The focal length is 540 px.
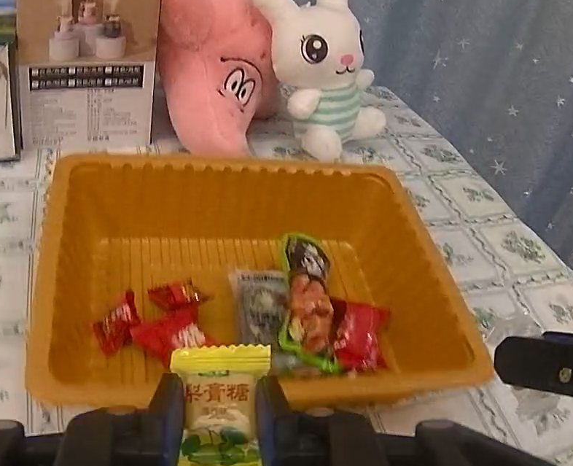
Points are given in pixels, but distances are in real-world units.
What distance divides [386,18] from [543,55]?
30.0 cm

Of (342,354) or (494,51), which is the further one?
(494,51)

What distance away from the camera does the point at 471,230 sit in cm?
53.0

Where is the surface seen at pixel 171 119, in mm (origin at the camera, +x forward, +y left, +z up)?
(524, 112, 114)

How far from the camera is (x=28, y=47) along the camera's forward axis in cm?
43.0

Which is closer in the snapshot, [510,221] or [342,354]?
[342,354]

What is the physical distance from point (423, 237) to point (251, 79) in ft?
0.84

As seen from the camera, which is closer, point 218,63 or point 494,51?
point 218,63

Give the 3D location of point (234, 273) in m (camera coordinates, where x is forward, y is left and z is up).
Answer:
(0.389, 0.037, -0.029)

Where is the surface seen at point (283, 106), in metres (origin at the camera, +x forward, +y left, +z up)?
(0.605, 0.002, 0.143)

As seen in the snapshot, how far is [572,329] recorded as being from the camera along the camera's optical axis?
1.475ft

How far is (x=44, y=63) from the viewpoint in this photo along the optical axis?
0.44m

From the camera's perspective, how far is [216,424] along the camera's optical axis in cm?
14.1

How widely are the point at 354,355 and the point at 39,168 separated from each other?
13.14 inches

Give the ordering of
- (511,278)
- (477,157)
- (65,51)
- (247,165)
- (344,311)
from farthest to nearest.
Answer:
(477,157)
(511,278)
(65,51)
(247,165)
(344,311)

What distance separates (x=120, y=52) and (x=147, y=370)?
29.7 cm

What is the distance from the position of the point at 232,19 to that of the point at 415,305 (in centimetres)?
32.8

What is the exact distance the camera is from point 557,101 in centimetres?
84.6

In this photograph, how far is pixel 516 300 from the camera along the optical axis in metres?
0.46

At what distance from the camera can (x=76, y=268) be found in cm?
33.9

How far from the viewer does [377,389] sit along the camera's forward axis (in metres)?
0.28

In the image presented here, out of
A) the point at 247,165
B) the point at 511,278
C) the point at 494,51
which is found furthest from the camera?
the point at 494,51

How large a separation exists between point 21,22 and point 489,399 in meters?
0.49
